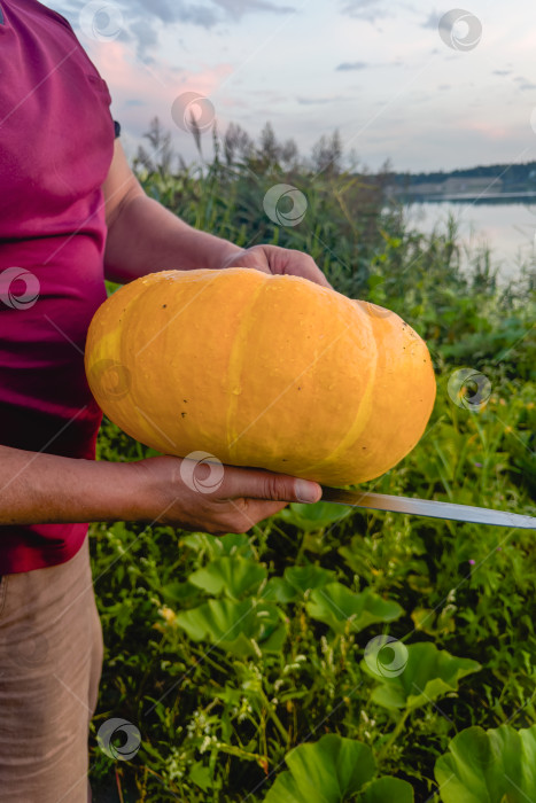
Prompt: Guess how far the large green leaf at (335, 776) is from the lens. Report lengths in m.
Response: Looks like 1.275 metres.

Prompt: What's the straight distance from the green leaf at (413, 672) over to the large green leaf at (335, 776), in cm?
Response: Approximately 21.8 centimetres.

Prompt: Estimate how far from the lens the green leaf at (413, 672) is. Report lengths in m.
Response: Roughly 1.419 metres.

